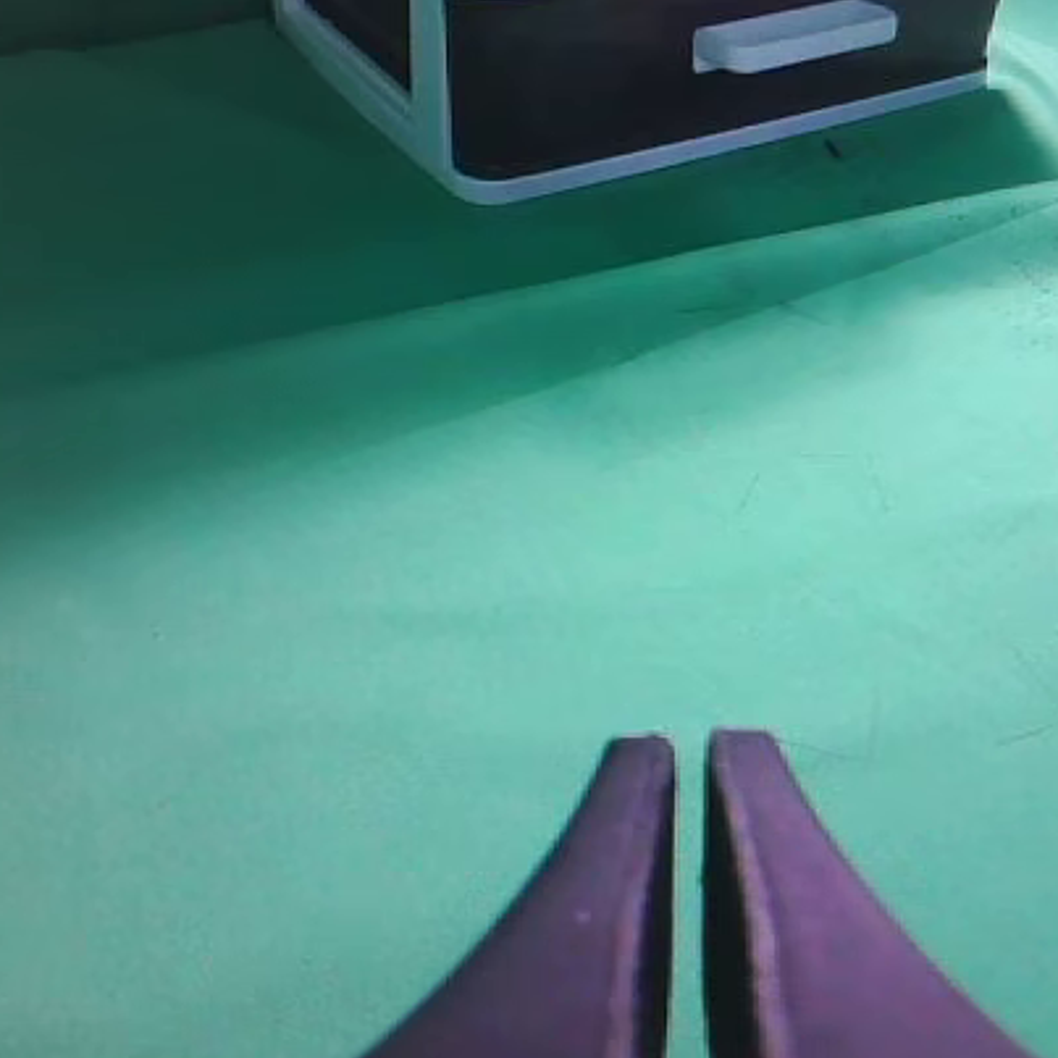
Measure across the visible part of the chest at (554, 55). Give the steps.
Physical size ≈ 36.9 cm
Edges: (303, 55), (985, 55)
Size in pixels = 985 - 303 = 682 px
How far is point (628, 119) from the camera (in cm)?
61.1
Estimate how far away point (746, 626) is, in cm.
40.0
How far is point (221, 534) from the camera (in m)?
0.409
